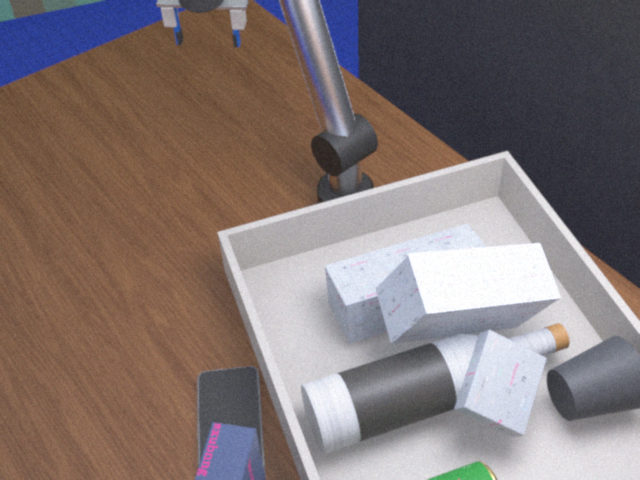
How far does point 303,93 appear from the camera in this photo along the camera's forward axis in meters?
1.312

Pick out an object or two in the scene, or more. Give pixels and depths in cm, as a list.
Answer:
- cup [597, 381]: 85.0 cm

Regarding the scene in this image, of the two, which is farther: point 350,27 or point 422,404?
point 350,27

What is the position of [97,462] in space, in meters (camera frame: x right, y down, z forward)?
(-0.242, 0.242, 0.891)

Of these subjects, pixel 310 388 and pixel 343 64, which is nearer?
pixel 310 388

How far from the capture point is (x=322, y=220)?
3.439 ft

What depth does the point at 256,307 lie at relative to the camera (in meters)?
1.022

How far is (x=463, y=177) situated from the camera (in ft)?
3.554

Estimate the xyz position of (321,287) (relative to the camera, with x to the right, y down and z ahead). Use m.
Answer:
(0.002, 0.060, 1.039)

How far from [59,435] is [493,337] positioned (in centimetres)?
49.0

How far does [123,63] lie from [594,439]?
0.955 meters

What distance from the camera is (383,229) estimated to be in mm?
1102

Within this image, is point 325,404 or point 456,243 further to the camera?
point 456,243

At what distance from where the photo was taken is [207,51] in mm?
1400

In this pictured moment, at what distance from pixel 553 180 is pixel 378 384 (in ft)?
2.656

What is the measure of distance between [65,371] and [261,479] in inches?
12.82

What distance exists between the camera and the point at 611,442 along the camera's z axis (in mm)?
880

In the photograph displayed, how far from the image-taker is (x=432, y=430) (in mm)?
898
